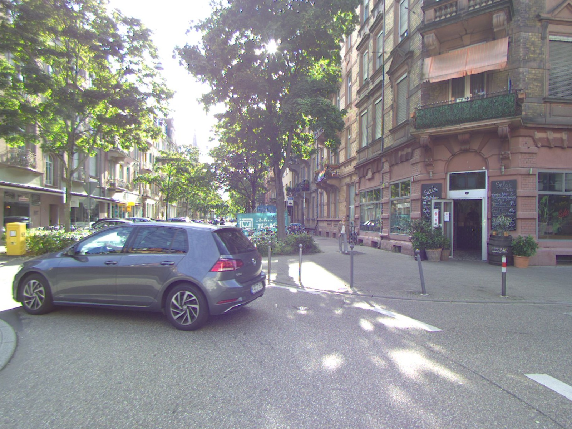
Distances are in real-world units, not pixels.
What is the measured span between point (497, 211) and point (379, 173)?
612 centimetres

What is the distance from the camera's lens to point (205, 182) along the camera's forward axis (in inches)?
1724

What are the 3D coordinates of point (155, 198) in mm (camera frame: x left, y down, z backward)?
(20809, -2379, -55701)

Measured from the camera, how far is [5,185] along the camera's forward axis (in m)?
19.2

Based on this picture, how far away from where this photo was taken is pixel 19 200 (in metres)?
21.3

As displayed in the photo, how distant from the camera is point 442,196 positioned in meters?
13.2

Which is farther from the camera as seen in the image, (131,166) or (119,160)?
(131,166)

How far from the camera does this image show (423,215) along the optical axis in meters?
13.5

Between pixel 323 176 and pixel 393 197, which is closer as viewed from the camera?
pixel 393 197

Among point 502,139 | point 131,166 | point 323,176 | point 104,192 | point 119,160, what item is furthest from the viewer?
point 131,166

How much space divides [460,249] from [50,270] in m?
13.9

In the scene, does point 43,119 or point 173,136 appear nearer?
point 43,119

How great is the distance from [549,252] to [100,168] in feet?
112

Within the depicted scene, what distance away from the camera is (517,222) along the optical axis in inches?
466

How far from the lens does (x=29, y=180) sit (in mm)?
21734

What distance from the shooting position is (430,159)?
13.3 meters

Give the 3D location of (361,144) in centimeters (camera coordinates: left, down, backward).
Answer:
(-421, -376, -1974)

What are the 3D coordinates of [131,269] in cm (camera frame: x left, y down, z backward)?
(212, 72, -479)

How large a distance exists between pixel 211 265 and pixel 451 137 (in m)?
11.5

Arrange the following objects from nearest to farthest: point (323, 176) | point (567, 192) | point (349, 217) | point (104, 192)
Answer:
point (567, 192), point (349, 217), point (323, 176), point (104, 192)

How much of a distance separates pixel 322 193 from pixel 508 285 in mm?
21581

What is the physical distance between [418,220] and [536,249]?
147 inches

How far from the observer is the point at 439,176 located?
1320 centimetres
